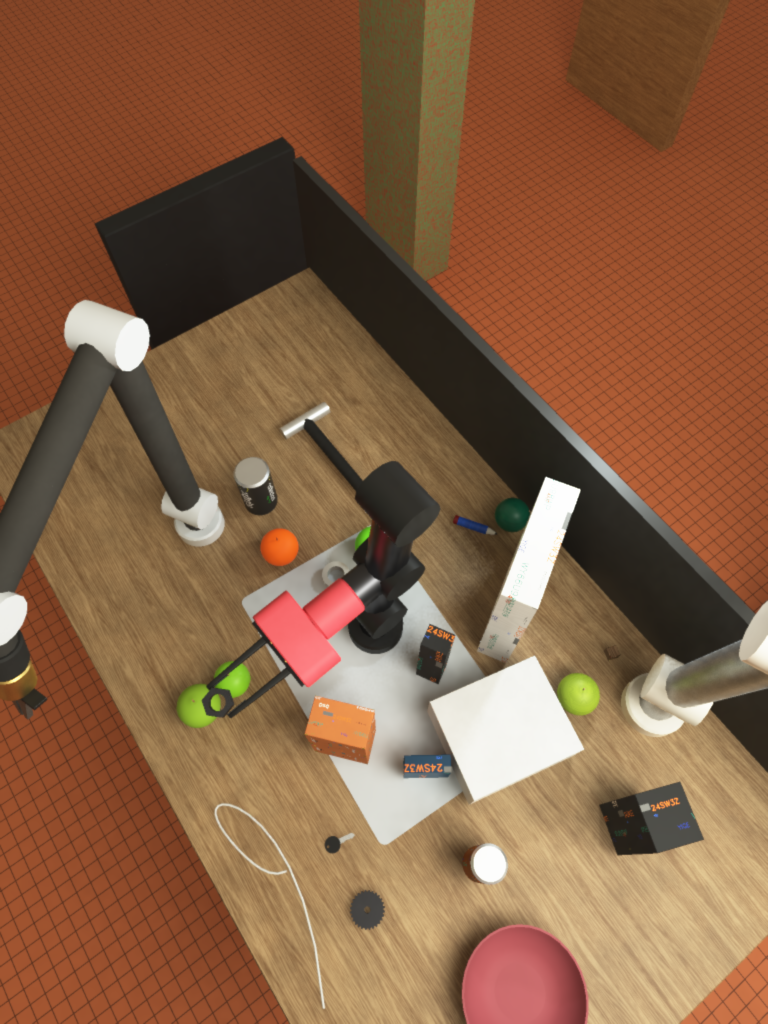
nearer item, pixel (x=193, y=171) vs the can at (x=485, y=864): The can at (x=485, y=864).
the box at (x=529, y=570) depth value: 104 cm.
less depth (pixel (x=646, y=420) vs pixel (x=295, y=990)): Pixel (x=295, y=990).
